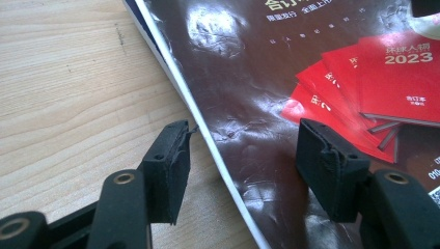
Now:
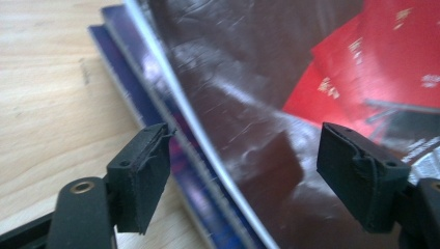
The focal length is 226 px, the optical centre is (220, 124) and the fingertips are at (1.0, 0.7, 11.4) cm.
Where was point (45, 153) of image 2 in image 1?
[92, 100]
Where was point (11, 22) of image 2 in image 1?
out of view
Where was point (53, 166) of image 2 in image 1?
[99, 110]
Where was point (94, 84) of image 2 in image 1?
[127, 45]
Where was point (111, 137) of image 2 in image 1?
[144, 88]
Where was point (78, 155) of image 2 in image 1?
[118, 102]
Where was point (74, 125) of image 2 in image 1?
[113, 78]
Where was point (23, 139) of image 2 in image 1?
[74, 90]
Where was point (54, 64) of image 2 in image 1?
[94, 29]
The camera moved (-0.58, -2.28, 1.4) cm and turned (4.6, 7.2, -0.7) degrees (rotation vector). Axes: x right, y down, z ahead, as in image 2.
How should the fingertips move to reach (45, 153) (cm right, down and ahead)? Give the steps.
Match in image 1: (92, 100)
Lens distortion: small
Corrected for the turn = (92, 100) rotated by (-4.6, -7.2, 0.7) degrees = (53, 115)
Disparity in y = 115 - 153 = -38 px
Pixels from centre = 115 - 124 = -9 px
Depth = (focal length * move down - pixels from centre * move ahead) / disparity = (226 * (-2.28) - (-9) * 1.4) / (-38) = (-515.28 - (-12.6)) / (-38) = -502.68 / (-38) = 13.2 cm
Right of the camera: about -10.4 cm
Down from the camera: about 1.7 cm
From the fingertips = (right, down, depth) - fingertips = (-10.4, 1.7, 13.2) - (1.0, 0.7, 11.4) = (-11.4, 1.0, 1.8) cm
Would the fingertips close on that exact spot? no
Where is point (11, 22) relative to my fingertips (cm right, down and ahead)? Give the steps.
Match in image 1: out of view, so can't triangulate
Depth by eye: about 18.9 cm
Right of the camera = (x - centre x) * depth / focal length = (11 - 220) * 18.9 / 226 = -17.5 cm
Down from the camera = (y - centre y) * depth / focal length = (22 - 124) * 18.9 / 226 = -8.5 cm
From the fingertips = (right, down, depth) - fingertips = (-17.5, -8.5, 18.9) - (1.0, 0.7, 11.4) = (-18.5, -9.2, 7.5) cm
Would the fingertips close on that exact spot? no
